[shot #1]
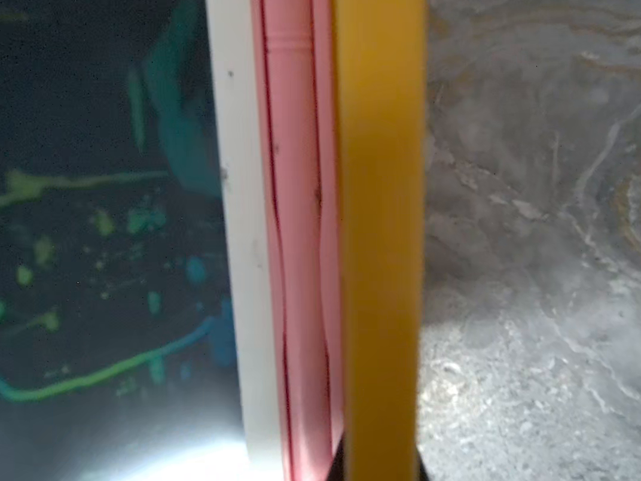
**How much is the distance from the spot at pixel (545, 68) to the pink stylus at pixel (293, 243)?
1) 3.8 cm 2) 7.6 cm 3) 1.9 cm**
2) 7.6 cm

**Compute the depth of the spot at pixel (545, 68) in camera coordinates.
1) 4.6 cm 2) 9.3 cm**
2) 9.3 cm

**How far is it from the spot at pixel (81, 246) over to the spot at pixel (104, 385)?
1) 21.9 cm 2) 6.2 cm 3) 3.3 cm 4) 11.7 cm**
3) 3.3 cm

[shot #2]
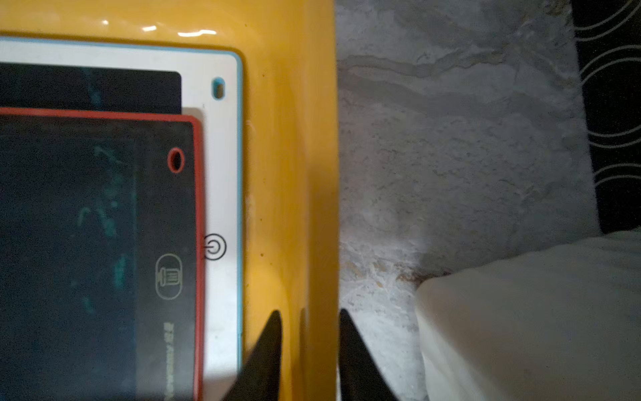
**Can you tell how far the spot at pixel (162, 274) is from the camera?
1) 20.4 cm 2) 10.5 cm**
2) 10.5 cm

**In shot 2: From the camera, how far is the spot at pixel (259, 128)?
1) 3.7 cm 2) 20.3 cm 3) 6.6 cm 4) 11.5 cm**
4) 11.5 cm

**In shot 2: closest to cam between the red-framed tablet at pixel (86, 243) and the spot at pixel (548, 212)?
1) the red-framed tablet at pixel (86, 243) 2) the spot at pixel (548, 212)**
1) the red-framed tablet at pixel (86, 243)

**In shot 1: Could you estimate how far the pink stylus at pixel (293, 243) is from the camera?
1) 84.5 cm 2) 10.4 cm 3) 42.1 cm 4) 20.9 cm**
2) 10.4 cm

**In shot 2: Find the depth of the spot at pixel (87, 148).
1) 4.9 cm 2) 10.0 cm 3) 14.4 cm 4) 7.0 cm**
2) 10.0 cm

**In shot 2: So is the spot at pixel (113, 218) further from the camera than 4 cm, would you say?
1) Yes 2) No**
1) Yes

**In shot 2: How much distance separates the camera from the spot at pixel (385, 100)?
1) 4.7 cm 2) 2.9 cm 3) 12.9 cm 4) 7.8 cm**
3) 12.9 cm

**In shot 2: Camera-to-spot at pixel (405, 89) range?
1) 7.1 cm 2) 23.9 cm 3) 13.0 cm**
3) 13.0 cm

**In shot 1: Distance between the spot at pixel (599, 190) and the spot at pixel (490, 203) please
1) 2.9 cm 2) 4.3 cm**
1) 2.9 cm

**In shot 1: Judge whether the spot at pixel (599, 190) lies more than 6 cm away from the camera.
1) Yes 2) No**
1) Yes

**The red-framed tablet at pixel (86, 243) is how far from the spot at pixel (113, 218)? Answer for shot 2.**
1.5 cm

